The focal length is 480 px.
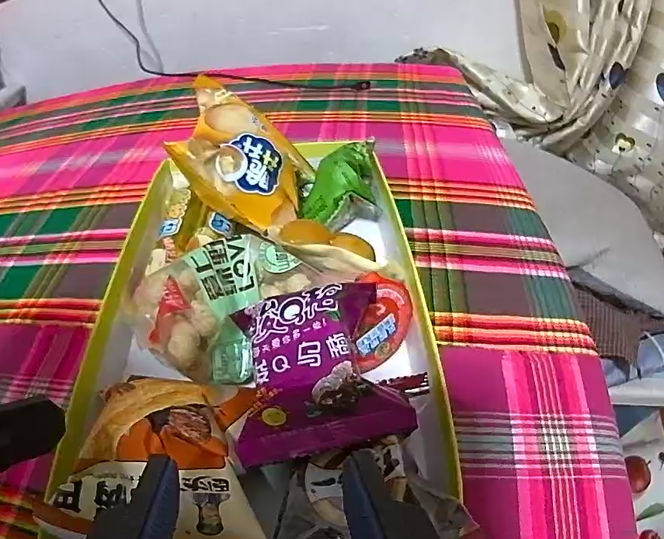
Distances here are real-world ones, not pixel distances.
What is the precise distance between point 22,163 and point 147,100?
0.178 metres

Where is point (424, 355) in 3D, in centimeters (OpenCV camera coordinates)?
(4.0, 3.6, 20.1)

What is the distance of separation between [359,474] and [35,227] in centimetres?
36.0

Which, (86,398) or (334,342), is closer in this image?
(334,342)

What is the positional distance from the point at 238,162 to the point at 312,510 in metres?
0.186

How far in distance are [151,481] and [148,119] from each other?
48.9cm

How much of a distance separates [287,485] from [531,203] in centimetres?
28.6

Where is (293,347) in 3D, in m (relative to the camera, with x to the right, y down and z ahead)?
(-0.013, 0.027, 0.162)

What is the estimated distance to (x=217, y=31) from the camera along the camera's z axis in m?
0.778

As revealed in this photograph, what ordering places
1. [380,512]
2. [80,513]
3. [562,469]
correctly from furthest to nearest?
[562,469], [80,513], [380,512]

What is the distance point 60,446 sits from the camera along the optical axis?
0.163 meters

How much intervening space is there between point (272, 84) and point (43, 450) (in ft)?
1.719

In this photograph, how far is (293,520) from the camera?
0.139 m

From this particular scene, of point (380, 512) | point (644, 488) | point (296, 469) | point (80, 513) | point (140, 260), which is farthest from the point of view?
point (644, 488)

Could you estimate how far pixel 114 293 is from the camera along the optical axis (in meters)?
0.231

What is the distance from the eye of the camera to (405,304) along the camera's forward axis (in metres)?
0.219

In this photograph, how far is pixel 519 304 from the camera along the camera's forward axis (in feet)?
0.854

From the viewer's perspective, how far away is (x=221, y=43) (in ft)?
2.600

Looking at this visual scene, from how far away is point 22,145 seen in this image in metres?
0.499

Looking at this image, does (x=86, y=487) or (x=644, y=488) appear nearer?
(x=86, y=487)

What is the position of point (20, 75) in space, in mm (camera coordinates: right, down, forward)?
(-653, -460, 827)

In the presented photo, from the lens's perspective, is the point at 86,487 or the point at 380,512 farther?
the point at 86,487

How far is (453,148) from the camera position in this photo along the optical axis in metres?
0.408
